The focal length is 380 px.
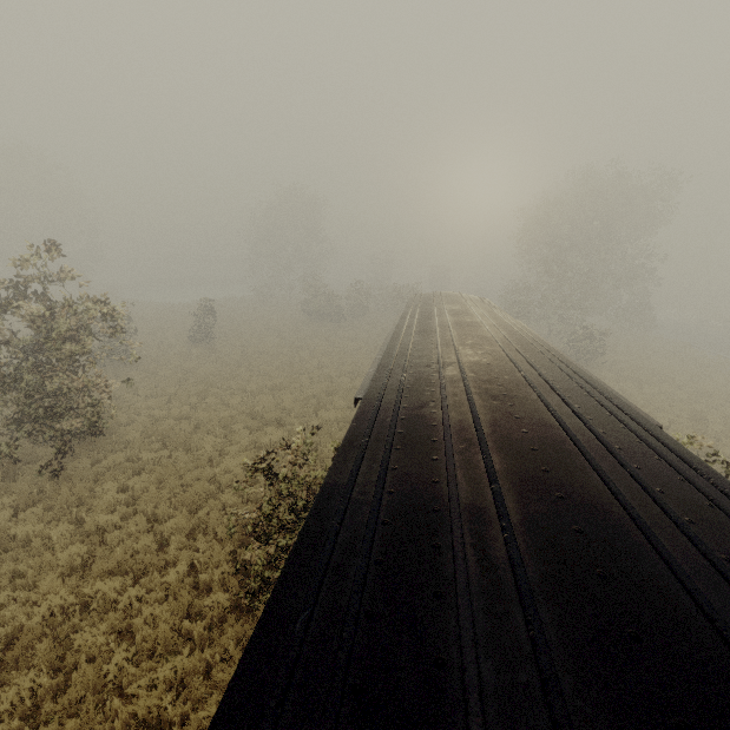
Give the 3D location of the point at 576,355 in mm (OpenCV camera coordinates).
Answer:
(15366, -694, 27365)

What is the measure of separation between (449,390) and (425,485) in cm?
204

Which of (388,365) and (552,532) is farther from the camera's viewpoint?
(388,365)

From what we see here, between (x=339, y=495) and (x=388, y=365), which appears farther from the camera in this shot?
(x=388, y=365)

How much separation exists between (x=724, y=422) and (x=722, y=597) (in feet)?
68.8

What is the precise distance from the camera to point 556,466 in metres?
2.98

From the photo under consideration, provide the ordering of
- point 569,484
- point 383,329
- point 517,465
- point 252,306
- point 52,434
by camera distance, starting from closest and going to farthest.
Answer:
point 569,484 < point 517,465 < point 52,434 < point 383,329 < point 252,306

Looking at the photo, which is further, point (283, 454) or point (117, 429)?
point (117, 429)

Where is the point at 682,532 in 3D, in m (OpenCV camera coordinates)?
(2.00, 1.05, 2.37)

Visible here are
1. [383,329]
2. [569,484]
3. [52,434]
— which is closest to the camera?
[569,484]

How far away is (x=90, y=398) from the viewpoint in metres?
11.4

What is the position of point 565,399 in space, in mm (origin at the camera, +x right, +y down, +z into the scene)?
(2396, 408, 4497)

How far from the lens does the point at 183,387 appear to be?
64.2 feet

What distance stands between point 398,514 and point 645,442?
2807mm

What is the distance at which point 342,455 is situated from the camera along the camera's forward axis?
11.4 ft

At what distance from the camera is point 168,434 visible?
14305 millimetres
